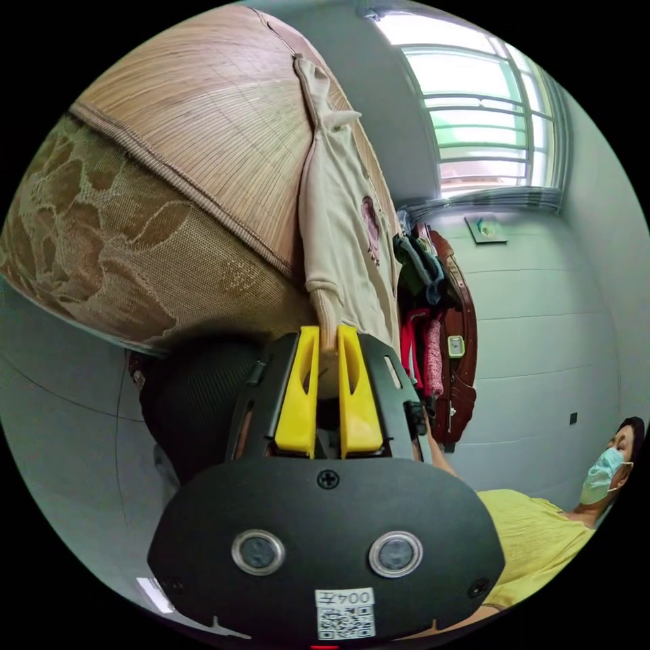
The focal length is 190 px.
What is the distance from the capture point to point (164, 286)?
0.351 ft

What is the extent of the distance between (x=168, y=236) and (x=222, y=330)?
9.6 centimetres

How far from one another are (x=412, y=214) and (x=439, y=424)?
2.378 m

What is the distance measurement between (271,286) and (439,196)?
288.4cm

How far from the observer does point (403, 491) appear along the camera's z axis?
0.042m

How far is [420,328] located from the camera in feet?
3.899

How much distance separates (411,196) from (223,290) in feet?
9.059

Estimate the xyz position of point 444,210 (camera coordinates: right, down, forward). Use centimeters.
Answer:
(156.8, -161.4, 196.0)

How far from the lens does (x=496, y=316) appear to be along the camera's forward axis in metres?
1.411

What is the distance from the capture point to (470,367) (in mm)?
1348

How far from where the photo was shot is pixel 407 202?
6.694 ft

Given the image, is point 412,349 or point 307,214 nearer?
point 307,214

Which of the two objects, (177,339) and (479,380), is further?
(479,380)

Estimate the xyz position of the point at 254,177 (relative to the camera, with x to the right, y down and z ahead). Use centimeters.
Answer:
(-6.8, -14.6, 13.9)

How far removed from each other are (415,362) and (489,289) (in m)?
1.454

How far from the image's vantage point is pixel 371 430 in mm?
66

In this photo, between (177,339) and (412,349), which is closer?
(177,339)

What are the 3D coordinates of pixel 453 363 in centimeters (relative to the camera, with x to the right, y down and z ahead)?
(109.6, 27.5, 143.6)

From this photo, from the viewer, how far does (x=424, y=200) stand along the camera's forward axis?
194.9cm

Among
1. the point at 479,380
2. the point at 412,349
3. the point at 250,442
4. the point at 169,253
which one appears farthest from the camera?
the point at 479,380

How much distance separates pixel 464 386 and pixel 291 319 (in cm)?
170.1

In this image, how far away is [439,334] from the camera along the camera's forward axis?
3.786 ft

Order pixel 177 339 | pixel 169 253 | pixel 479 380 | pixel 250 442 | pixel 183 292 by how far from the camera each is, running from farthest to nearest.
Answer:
pixel 479 380 > pixel 177 339 > pixel 183 292 > pixel 169 253 > pixel 250 442
